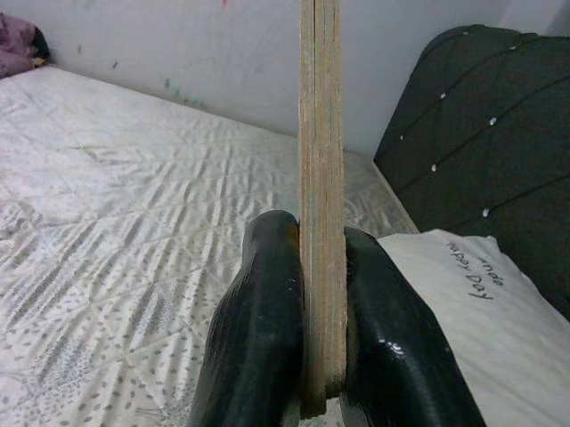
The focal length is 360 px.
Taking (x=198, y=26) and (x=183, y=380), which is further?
(x=198, y=26)

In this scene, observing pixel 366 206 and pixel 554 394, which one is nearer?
pixel 554 394

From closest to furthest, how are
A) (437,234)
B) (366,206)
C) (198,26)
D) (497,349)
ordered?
(497,349) → (437,234) → (366,206) → (198,26)

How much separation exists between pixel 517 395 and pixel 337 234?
475 mm

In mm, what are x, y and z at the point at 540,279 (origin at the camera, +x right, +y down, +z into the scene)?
(458, 122, 653)

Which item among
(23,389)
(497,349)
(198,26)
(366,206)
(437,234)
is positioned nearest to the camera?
(23,389)

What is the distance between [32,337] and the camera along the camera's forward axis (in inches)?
17.77

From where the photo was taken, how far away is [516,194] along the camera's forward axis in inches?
29.45

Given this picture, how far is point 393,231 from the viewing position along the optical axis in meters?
0.998

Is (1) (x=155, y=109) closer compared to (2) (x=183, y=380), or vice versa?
(2) (x=183, y=380)

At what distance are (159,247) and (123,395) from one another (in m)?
0.280

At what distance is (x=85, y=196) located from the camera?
2.362ft

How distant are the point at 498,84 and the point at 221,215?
73.3 centimetres

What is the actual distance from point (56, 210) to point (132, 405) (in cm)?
40.7

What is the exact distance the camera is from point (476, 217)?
2.754ft

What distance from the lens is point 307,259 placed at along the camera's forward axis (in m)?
0.069

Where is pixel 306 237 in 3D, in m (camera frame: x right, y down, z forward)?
(0.004, 0.005, 0.071)

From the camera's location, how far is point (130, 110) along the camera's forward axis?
1.145 m

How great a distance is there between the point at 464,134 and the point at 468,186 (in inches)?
6.02

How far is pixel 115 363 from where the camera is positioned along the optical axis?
457 mm

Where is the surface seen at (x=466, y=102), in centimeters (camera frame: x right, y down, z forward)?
(48.1, -29.5, 96.9)

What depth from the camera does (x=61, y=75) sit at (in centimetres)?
121.5

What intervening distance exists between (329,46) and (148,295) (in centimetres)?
55.2
